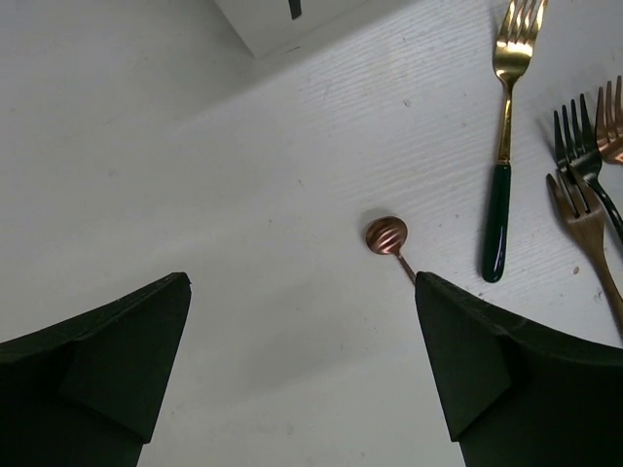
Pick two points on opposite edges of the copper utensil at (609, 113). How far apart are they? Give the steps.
True span ≈ 5.2 cm
Opposite edges: (609, 81), (609, 162)
Apparent span = 162 − 81 = 81 px
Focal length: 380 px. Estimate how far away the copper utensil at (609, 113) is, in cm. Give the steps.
Distance from the camera = focal length × true span ÷ apparent span = 380 × 5.2 ÷ 81 = 24.4 cm
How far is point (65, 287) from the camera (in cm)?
28.6
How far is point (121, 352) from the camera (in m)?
0.10
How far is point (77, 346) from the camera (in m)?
0.08
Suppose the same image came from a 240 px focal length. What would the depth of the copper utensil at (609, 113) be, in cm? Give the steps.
Distance from the camera = focal length × true span ÷ apparent span = 240 × 5.2 ÷ 81 = 15.4 cm
